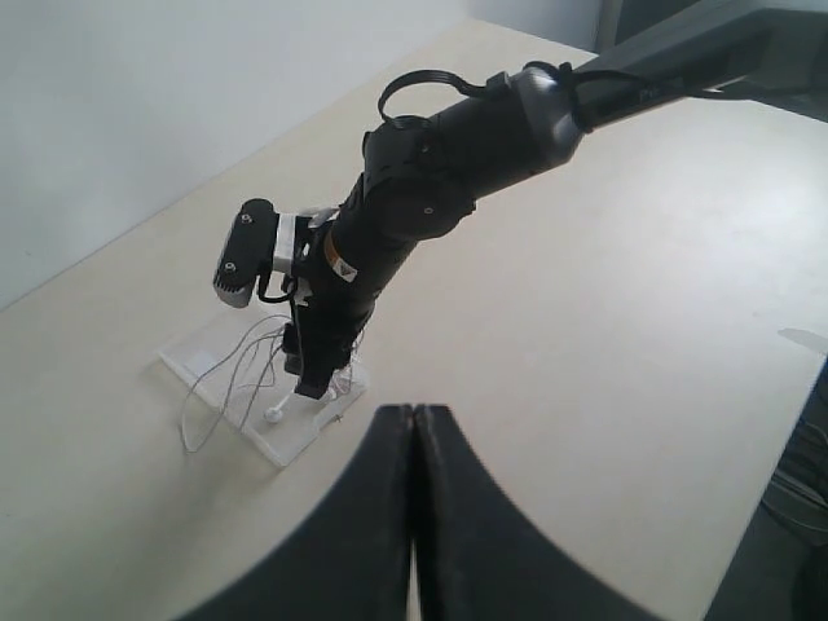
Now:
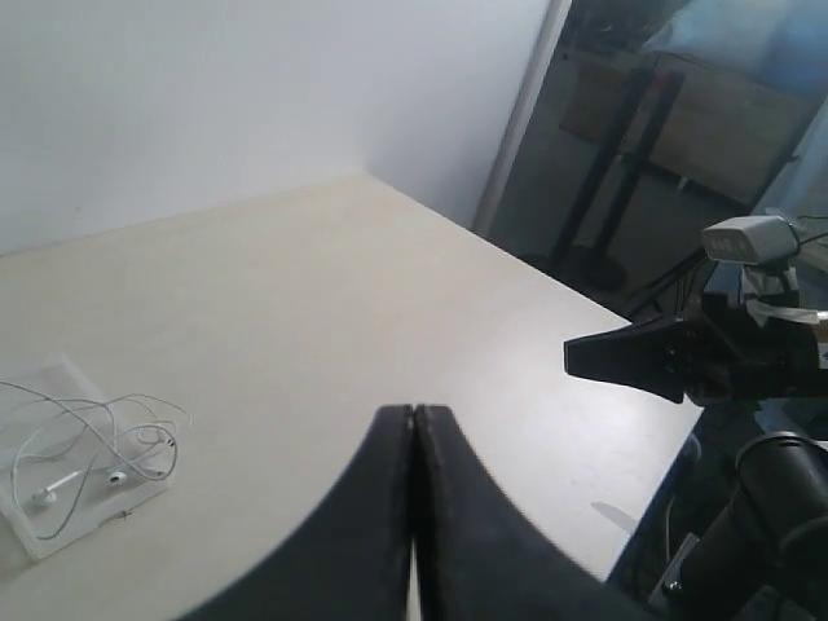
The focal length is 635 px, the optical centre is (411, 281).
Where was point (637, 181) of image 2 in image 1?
out of view
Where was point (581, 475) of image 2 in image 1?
[763, 304]
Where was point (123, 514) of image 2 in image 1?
[337, 417]
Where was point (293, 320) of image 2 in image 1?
hidden
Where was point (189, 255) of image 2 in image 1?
[322, 164]
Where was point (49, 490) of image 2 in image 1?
[276, 410]
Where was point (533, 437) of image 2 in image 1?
[704, 275]
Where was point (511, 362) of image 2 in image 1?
[667, 198]
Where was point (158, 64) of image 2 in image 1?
out of view
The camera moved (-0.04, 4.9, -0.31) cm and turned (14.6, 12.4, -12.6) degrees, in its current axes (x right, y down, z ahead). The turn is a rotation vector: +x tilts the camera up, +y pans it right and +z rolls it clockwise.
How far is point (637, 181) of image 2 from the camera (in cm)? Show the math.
Match in image 1: out of view, so can't triangulate
Depth ≈ 252.2 cm
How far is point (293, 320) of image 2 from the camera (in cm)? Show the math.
Match in image 1: hidden, so can't triangulate
Depth ≈ 76.8 cm
